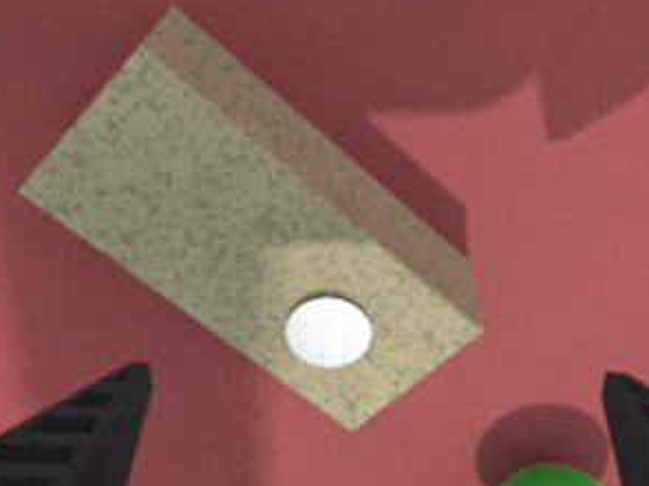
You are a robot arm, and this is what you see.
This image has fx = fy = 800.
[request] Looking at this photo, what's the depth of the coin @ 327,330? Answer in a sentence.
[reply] The image puts the coin @ 327,330 at a depth of 19.6 centimeters.
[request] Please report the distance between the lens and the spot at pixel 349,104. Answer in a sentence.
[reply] Looking through the camera, the spot at pixel 349,104 is about 20.2 centimeters away.
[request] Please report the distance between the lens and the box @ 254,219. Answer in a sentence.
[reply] Seen from the camera, the box @ 254,219 lies at a depth of 18.3 centimeters.
